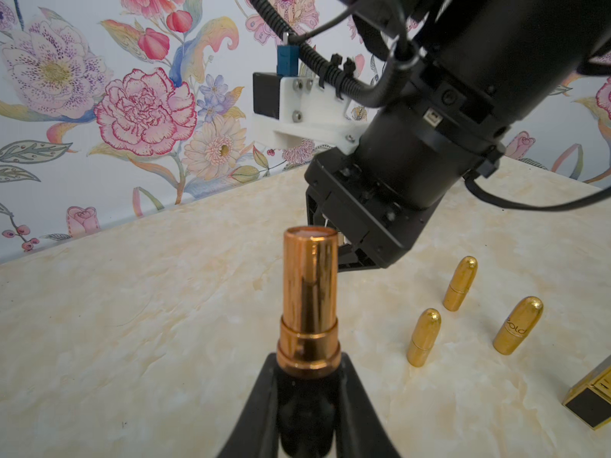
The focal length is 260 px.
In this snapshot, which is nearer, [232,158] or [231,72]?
[231,72]

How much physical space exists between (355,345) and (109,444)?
237 mm

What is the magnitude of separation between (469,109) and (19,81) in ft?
1.788

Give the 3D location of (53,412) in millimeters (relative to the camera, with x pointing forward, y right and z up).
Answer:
(250, -238, -162)

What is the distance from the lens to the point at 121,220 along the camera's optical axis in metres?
0.509

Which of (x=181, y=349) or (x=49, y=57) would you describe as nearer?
(x=181, y=349)

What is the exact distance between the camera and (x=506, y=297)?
0.318 m

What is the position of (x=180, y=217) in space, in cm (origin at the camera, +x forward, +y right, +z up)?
(47.8, -23.0, 2.1)

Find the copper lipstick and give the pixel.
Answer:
[309, 293]

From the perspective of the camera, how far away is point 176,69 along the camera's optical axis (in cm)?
43.5

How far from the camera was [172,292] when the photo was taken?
1.142ft

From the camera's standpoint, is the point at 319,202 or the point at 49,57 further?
the point at 49,57

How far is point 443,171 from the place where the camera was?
0.378 ft

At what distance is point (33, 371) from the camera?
10.98 inches

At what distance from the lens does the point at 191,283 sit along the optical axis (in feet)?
1.181

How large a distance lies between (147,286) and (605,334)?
0.548m

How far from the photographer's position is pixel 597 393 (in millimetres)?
204

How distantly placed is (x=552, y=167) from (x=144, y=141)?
34.93 inches
